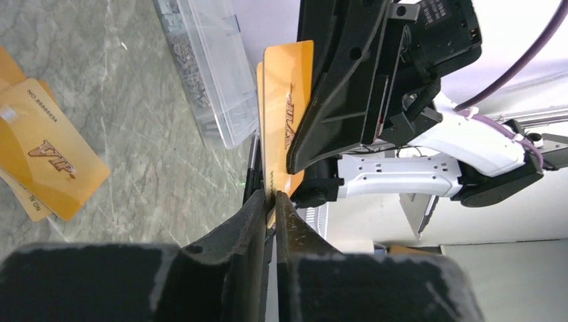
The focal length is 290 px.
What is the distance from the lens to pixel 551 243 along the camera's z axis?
2299 mm

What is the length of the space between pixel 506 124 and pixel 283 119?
0.440m

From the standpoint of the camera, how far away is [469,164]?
1.355 ft

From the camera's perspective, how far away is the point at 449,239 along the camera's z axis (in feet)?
7.861

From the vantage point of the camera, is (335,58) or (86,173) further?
(86,173)

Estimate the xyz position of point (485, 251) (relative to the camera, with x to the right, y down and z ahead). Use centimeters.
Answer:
(171.2, 74.9, 242.5)

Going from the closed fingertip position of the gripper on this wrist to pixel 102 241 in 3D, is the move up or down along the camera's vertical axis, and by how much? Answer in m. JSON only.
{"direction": "down", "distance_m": 0.046}

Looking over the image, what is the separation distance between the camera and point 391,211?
1856 mm

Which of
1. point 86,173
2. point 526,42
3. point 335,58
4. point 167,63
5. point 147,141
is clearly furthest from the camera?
point 526,42

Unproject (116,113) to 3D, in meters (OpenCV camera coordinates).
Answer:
(-0.152, -0.045, 0.261)

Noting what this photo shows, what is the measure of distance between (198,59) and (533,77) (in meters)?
0.855

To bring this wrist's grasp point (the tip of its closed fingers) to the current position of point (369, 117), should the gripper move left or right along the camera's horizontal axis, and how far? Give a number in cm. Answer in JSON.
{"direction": "right", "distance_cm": 6.8}

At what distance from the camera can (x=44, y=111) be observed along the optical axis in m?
0.200

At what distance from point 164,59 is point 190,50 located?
0.107 feet

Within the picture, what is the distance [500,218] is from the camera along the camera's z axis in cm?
198.7

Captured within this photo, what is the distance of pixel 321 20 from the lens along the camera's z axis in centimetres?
18.3

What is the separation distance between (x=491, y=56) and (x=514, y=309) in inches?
96.67

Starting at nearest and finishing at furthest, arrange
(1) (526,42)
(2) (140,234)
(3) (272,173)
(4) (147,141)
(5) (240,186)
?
(3) (272,173) → (2) (140,234) → (4) (147,141) → (5) (240,186) → (1) (526,42)

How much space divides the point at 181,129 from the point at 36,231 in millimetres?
187

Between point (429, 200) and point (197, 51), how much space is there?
0.620 meters

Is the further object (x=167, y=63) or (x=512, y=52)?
(x=512, y=52)

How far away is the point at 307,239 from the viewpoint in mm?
84

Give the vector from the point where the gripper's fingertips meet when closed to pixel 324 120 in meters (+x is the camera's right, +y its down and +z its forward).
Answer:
(0.031, -0.043, 0.025)

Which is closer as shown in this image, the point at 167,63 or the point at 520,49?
the point at 167,63

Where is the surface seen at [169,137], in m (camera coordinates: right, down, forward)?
(-0.129, -0.029, 0.326)

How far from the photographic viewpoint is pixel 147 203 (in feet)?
0.922

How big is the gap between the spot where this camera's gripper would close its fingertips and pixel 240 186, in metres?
0.337
